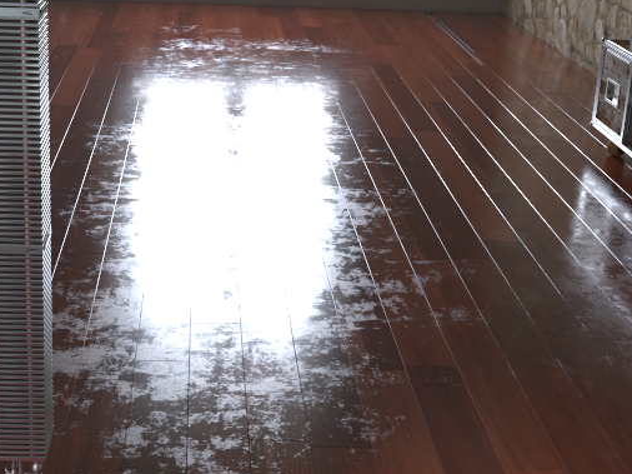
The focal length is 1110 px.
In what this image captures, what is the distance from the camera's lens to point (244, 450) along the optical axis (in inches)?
101

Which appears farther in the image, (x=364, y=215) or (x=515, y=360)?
(x=364, y=215)

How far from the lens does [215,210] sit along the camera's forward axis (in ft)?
13.2

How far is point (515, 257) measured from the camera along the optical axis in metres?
3.80

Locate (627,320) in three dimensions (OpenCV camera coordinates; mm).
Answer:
(919, 243, 3383)

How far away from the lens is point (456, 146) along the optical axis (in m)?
4.99

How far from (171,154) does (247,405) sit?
81.5 inches

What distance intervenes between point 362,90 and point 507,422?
11.0ft

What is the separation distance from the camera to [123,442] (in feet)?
8.42

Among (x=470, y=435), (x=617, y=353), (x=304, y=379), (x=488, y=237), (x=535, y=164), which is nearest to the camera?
(x=470, y=435)

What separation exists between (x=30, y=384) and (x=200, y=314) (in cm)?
133

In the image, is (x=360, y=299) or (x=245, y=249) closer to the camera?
(x=360, y=299)

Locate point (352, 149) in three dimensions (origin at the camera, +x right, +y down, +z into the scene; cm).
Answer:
(16, -38, 486)

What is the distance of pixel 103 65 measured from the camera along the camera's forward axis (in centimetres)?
610

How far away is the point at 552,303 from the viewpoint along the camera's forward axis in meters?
3.46

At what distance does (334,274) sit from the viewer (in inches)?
140

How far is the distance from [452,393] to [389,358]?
8.9 inches

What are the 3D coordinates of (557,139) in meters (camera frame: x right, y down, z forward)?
(1.11, -0.45, 5.20)

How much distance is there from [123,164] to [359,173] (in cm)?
97

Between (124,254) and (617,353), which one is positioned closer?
(617,353)

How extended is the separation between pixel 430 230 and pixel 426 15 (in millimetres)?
4512

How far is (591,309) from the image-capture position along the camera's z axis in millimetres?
3440

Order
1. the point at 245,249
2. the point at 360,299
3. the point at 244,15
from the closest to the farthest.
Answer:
1. the point at 360,299
2. the point at 245,249
3. the point at 244,15
